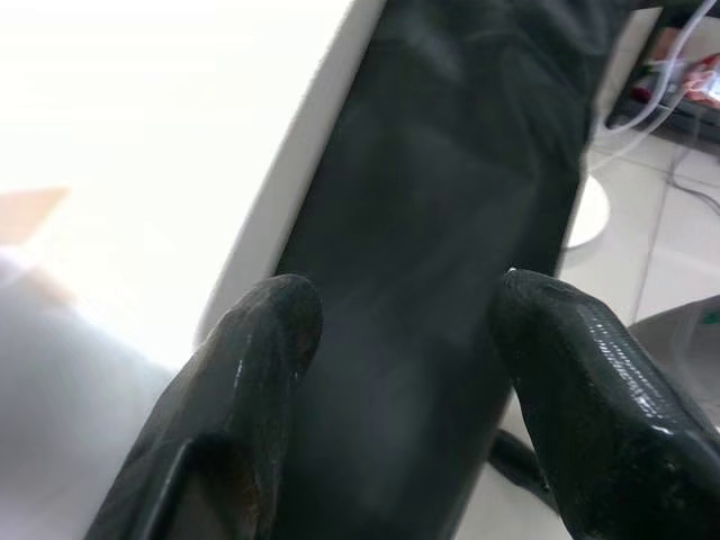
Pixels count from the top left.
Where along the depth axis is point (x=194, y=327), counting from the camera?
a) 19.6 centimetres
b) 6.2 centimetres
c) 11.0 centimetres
c

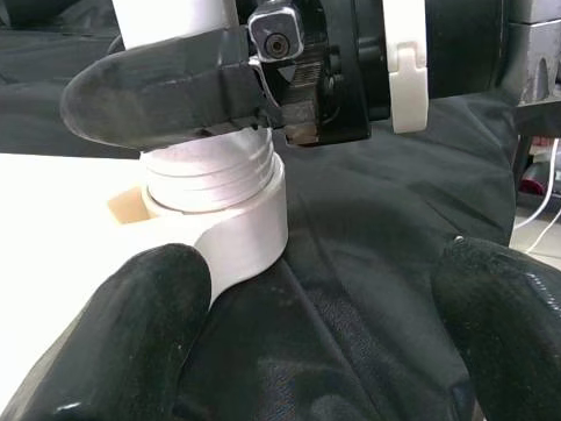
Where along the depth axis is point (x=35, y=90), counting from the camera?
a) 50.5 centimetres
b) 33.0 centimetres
b

